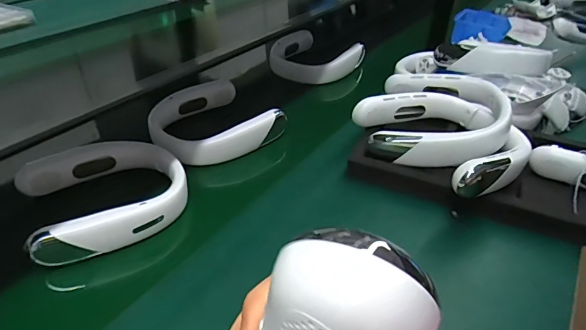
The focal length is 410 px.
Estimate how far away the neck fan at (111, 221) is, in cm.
56.0
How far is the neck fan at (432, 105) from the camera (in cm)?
62.1
